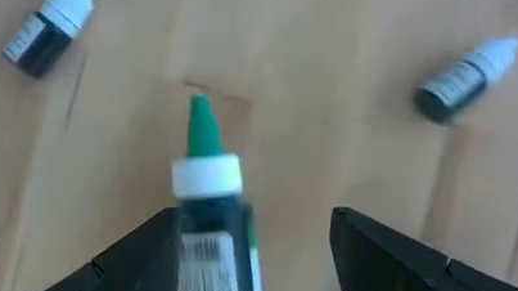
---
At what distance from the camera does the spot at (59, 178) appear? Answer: 17.5 cm from the camera.
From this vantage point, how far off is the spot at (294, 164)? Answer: Around 18.5 cm.
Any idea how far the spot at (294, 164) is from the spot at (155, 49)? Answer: ~7.9 cm
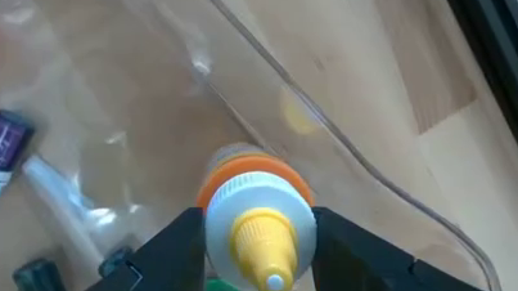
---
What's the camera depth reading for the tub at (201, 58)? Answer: The depth is 21.1 cm.
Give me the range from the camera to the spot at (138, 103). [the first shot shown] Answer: It's roughly 17.9 cm from the lens.
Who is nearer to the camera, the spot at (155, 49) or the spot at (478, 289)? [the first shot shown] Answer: It's the spot at (478, 289).
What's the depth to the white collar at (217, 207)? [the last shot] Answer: Close to 9.7 cm.
